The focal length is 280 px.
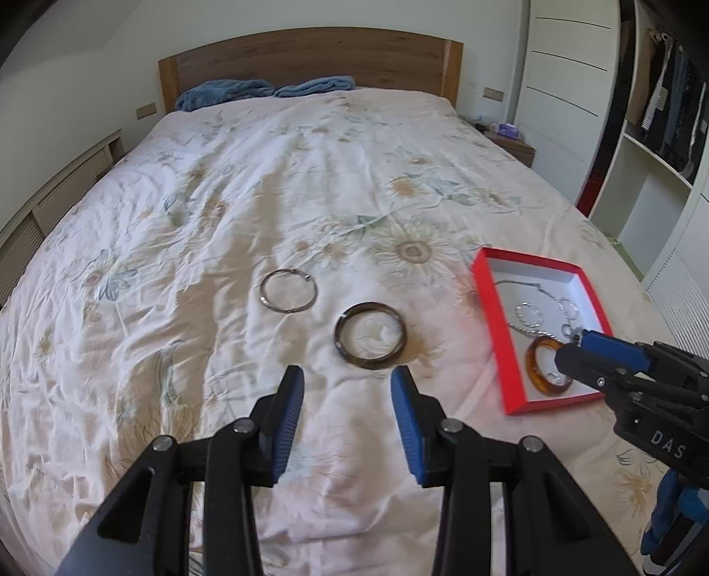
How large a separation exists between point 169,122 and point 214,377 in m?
1.373

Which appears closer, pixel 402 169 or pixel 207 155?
pixel 402 169

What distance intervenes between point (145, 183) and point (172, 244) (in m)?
0.426

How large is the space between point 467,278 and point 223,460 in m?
0.345

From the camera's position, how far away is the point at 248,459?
0.209 feet

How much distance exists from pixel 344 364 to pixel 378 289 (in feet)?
0.324

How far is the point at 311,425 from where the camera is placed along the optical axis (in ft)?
0.750

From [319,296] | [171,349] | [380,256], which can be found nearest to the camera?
[171,349]

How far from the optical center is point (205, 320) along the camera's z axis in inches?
11.34

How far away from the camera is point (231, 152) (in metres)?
0.682

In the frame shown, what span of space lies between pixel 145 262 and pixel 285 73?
148.0 cm

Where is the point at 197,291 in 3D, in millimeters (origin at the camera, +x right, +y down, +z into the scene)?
(-187, 3, 296)

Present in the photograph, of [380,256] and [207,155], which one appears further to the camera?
[207,155]

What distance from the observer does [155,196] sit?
0.514 m

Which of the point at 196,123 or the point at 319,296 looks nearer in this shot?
the point at 319,296

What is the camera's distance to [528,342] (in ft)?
0.931

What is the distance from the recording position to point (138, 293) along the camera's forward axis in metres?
0.299

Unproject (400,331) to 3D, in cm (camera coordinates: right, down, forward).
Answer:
(4.8, 4.5, 28.5)

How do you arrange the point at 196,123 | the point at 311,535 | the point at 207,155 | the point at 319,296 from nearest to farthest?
the point at 311,535 → the point at 319,296 → the point at 207,155 → the point at 196,123

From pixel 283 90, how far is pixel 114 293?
1258 millimetres

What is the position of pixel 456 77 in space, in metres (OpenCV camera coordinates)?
(0.649, -1.341, 1.315)

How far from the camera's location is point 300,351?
277 mm

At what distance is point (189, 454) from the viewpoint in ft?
0.200
